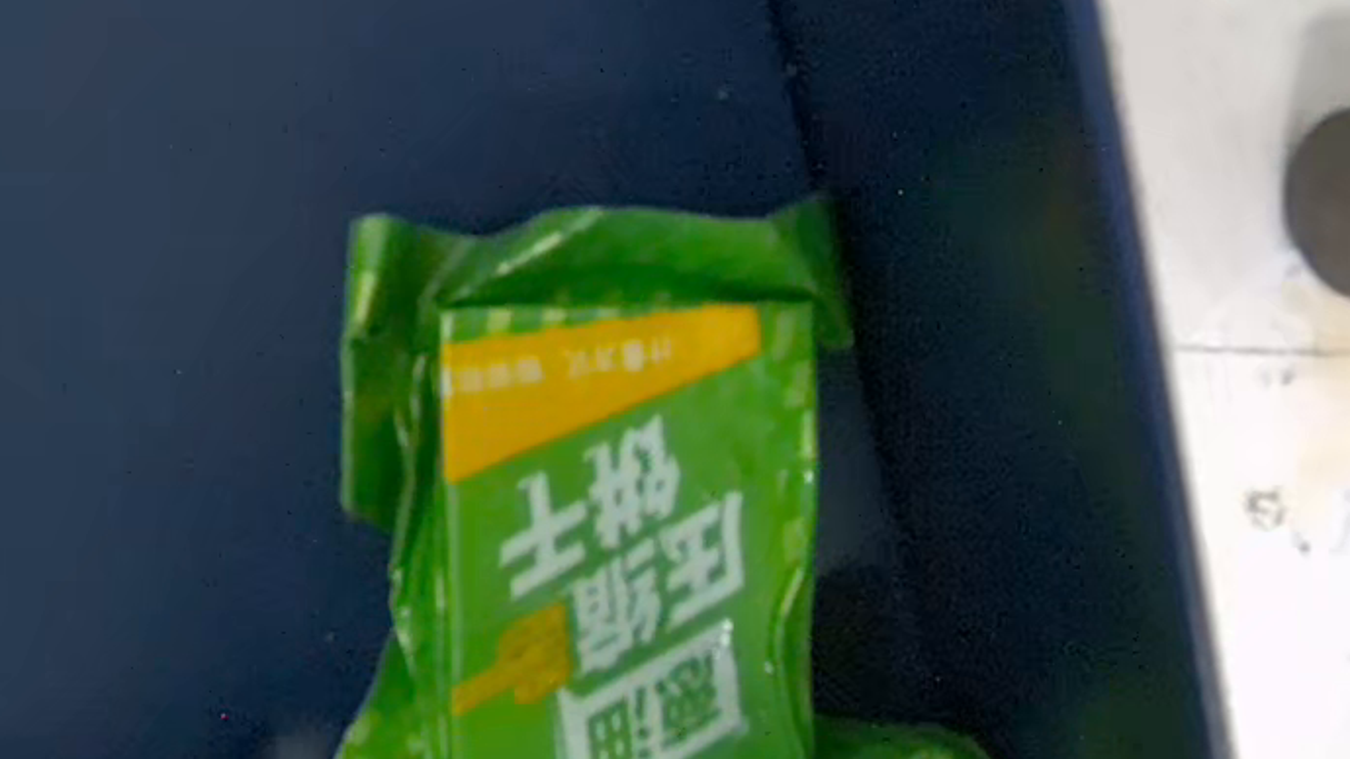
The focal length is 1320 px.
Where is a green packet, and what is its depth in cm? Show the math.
Pixel: (585, 353)
Edge pixels: (391, 533), (815, 522)
Span in pixels = √((815 - 391)² + (533 - 522)²) = 424 px
Actual span ≈ 3.4 cm
Depth = focal length · actual span / span in pixels = 1320 · 3.4 / 424 = 10.6 cm
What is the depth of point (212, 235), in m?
0.114
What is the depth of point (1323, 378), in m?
0.140
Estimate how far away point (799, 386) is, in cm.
10.5
